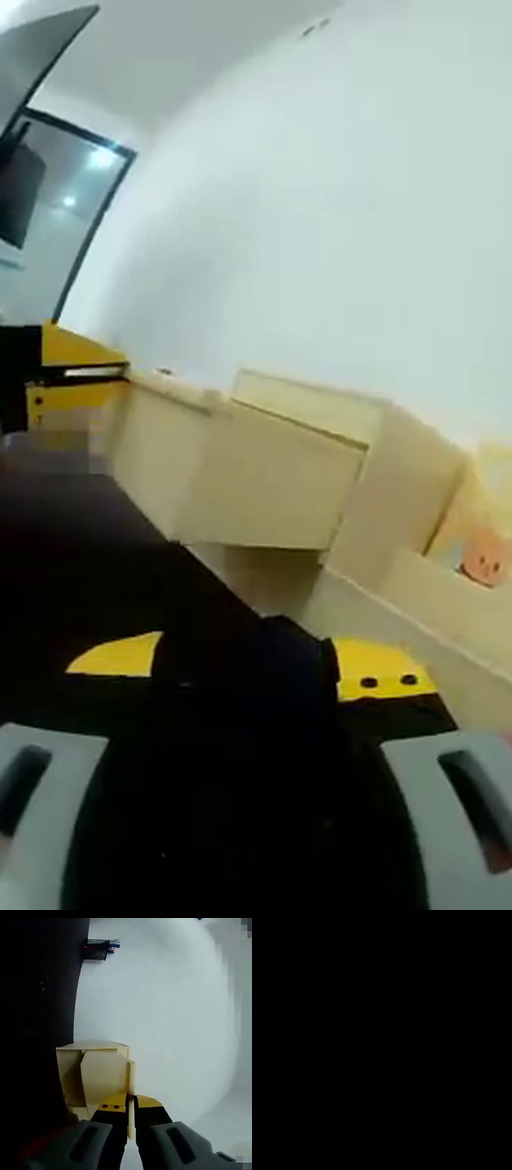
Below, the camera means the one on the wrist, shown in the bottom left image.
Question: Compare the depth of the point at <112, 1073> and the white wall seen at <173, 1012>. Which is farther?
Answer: The white wall seen at <173, 1012>.

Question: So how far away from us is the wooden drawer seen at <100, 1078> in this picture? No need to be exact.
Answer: About 11 cm.

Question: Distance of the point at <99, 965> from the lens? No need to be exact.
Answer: Approximately 38 cm.

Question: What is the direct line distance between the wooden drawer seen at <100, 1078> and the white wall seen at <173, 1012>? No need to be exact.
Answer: About 50 cm, straight-line.

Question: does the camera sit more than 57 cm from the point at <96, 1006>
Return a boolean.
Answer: false

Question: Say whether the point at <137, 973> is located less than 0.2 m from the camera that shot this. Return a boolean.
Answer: false

